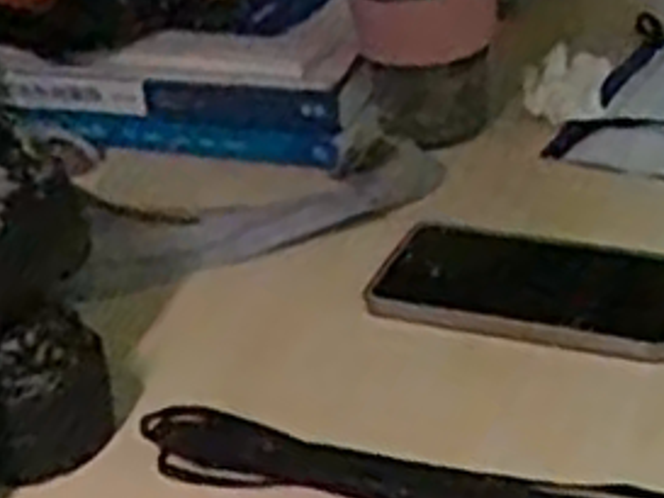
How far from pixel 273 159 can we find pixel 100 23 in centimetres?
12.6

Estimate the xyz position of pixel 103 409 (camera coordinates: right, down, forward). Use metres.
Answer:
(-0.100, 0.071, 0.629)

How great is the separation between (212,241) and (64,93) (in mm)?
181

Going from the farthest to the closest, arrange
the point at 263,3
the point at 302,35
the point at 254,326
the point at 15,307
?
the point at 263,3 → the point at 302,35 → the point at 254,326 → the point at 15,307

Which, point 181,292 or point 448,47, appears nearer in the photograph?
point 181,292

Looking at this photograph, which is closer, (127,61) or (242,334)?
(242,334)

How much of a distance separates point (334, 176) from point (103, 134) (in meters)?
0.154

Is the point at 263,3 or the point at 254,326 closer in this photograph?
the point at 254,326

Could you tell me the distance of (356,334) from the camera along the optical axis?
694 millimetres

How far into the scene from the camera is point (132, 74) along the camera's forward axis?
2.797 feet

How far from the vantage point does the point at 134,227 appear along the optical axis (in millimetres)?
769

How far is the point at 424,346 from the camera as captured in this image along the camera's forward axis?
0.675m

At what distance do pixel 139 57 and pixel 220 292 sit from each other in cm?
18.9

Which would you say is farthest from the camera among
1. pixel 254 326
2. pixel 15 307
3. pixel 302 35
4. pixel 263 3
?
pixel 263 3

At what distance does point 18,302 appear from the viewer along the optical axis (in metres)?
0.583

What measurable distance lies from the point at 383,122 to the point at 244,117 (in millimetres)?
82

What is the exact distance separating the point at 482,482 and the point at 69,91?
16.59 inches

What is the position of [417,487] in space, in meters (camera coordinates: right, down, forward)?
(0.036, 0.099, 0.584)

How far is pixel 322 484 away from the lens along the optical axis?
0.597 meters

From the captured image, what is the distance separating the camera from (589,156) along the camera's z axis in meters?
0.782

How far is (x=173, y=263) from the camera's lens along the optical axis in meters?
0.745

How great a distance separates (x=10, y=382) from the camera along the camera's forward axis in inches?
23.04

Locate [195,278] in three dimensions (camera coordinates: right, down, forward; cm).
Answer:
(-7.0, 1.5, 73.1)
